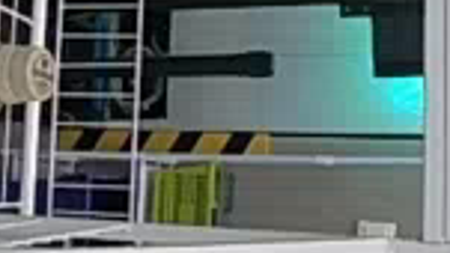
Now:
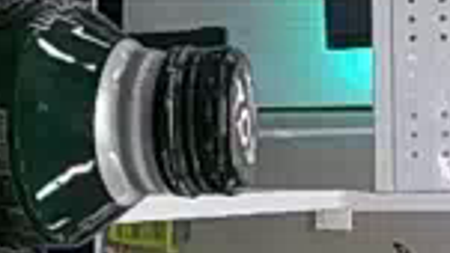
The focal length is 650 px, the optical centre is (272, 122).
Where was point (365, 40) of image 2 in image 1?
[414, 67]
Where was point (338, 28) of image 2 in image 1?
[386, 55]
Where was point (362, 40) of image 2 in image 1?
[410, 67]
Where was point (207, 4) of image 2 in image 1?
[254, 29]
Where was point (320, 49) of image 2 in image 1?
[367, 75]
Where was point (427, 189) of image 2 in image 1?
out of view
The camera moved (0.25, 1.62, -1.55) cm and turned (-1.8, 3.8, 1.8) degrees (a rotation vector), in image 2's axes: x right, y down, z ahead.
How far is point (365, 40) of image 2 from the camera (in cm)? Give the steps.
Same point in image 1: (414, 67)
Lens distortion: small
Without the rotation = (414, 67) rotated by (1.8, -3.8, -1.8) degrees = (368, 43)
Disparity in x = 368 - 365 = 3 px, too small to triangulate
Estimated depth ~ 160.1 cm
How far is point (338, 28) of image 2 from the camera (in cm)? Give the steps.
Same point in image 1: (386, 55)
Lens distortion: small
Without the rotation = (386, 55) rotated by (1.8, -3.8, -1.8) degrees = (340, 32)
Disparity in y = 32 - 28 = 4 px, too small to triangulate
Estimated depth ~ 157.8 cm
